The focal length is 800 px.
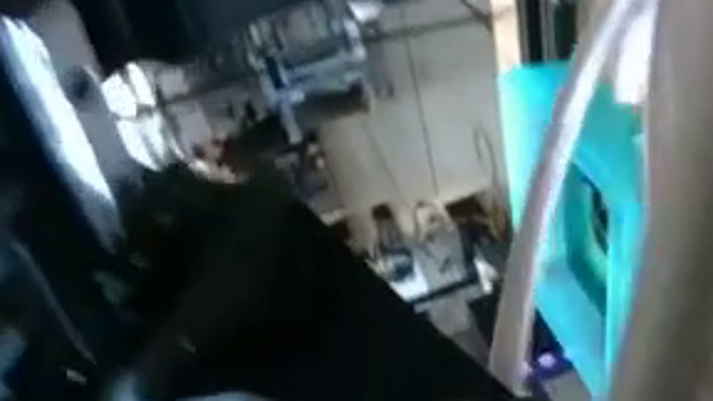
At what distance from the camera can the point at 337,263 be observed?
16.5 cm

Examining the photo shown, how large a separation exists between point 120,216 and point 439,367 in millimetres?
66

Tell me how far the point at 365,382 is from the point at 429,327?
17 mm

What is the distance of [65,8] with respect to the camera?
12.8cm

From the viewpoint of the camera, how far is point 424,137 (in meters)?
4.458

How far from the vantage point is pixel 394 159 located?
14.862ft

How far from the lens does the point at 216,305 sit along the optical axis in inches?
6.01

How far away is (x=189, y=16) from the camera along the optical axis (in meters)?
0.149

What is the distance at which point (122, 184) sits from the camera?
0.152 meters

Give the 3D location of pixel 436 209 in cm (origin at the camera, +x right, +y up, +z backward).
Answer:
(45.7, -5.5, -449.5)

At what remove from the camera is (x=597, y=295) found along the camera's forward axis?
2.474 ft

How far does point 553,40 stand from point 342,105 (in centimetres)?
390.2

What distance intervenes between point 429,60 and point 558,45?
12.308ft

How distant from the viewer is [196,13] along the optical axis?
150mm

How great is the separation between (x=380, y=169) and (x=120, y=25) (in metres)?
4.424

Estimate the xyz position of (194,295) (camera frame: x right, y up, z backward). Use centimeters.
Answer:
(-2.9, -1.8, -14.9)

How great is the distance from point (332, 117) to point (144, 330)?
4438mm

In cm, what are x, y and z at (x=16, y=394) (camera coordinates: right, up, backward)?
(-6.7, -3.9, -16.2)
